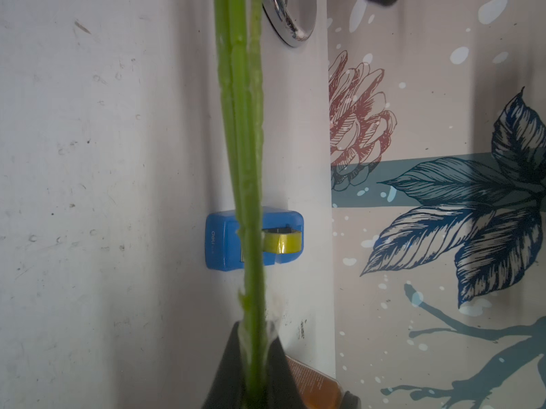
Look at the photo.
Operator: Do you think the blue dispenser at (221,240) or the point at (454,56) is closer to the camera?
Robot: the blue dispenser at (221,240)
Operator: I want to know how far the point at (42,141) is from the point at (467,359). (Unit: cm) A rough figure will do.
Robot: 64 cm
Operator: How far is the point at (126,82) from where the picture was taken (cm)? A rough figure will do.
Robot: 16 cm
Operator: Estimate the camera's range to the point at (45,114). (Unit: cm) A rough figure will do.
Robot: 12 cm
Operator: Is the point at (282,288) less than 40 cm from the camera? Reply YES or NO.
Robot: YES
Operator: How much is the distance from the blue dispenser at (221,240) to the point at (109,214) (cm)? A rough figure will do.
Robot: 9 cm
